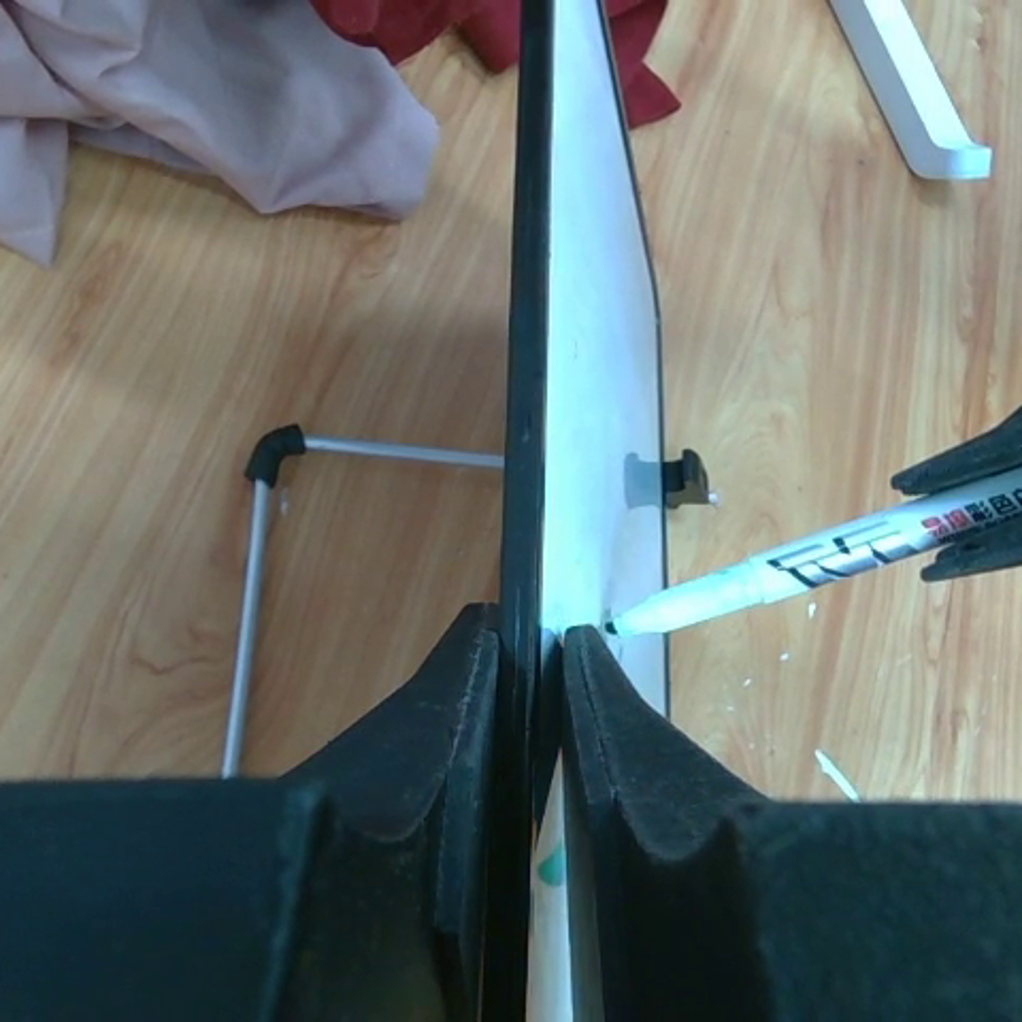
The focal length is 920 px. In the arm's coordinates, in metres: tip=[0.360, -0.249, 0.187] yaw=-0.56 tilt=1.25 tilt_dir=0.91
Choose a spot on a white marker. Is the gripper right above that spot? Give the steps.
White marker: pixel (910, 531)
Spot straight below the gripper: (376, 751)
Error right in the image ≈ 0.071 m
Error up in the image ≈ 0.024 m
Image right, in the arm's axes = (cos(yaw), sin(yaw)) = (cos(-0.56), sin(-0.56)) = (0.847, -0.531)
Image up, in the arm's axes = (-sin(yaw), cos(yaw)) = (0.531, 0.847)
Move = error right * image right + error up * image up = 0.071 * (0.847, -0.531) + 0.024 * (0.531, 0.847) = (0.073, -0.017) m
Target = tip + move = (0.360, -0.249) + (0.073, -0.017) = (0.433, -0.266) m
Length of the move = sqrt(0.073^2 + (-0.017)^2) = 0.075 m
Lined up (within 0.02 m)? 0.075 >= 0.02, so no
